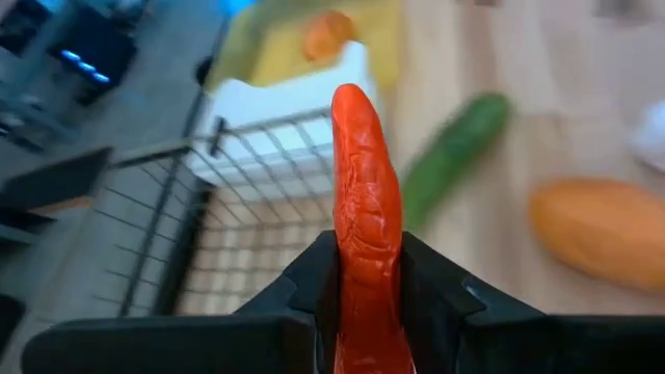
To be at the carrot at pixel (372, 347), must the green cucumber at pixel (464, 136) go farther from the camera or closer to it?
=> Closer.
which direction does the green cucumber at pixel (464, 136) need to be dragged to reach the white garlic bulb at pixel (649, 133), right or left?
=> Right.
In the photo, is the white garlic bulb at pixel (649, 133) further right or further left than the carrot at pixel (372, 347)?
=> Right.
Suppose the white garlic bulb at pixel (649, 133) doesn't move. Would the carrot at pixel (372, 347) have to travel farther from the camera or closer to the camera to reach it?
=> Farther.
